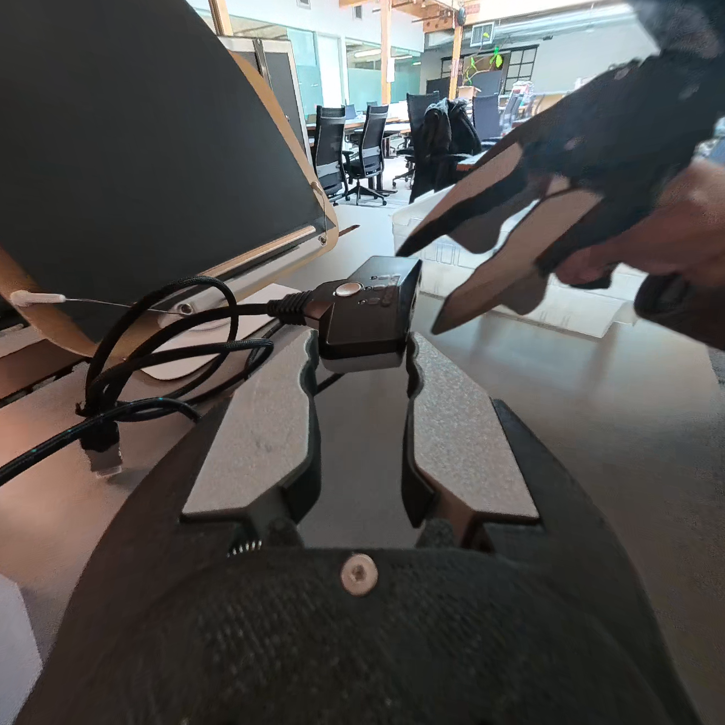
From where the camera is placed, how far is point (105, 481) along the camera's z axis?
23.5 cm

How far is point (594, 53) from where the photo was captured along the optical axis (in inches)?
187.20

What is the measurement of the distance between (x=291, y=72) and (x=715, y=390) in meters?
1.09

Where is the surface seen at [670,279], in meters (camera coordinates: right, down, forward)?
(0.197, -0.053, 0.195)

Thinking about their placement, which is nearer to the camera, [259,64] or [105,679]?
[105,679]

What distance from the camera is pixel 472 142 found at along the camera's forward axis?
1831 millimetres

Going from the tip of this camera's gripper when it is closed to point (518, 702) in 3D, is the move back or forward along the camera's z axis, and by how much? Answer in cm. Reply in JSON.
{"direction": "back", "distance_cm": 11.4}

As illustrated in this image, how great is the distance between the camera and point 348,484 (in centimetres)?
22.3

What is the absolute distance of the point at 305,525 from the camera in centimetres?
20.3

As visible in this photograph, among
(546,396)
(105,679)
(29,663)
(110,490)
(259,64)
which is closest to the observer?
(105,679)

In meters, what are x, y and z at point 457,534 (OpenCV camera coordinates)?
(0.020, 0.037, 0.065)

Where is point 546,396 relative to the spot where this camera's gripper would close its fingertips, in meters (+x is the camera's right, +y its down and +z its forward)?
(0.169, 0.046, 0.127)

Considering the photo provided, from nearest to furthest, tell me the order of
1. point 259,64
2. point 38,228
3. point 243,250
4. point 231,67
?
point 38,228 → point 243,250 → point 231,67 → point 259,64

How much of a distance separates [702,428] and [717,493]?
0.06 m

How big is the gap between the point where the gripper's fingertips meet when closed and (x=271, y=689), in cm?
12.7

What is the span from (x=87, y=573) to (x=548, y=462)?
96 mm

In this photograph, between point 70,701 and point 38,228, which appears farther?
point 38,228

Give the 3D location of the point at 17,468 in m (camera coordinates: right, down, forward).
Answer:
(-0.161, 0.050, 0.142)

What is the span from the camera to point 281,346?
0.36 meters

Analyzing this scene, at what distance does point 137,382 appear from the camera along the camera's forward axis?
12.74 inches

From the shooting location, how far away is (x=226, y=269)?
0.28 meters

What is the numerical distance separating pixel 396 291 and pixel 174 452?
121 mm

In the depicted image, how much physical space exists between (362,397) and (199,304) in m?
0.16

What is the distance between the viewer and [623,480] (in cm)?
21.5

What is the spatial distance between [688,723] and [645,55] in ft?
26.55

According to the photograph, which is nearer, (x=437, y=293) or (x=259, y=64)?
(x=437, y=293)

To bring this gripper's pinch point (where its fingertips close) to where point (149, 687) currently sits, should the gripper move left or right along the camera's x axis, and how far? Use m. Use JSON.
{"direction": "left", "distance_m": 0.027}
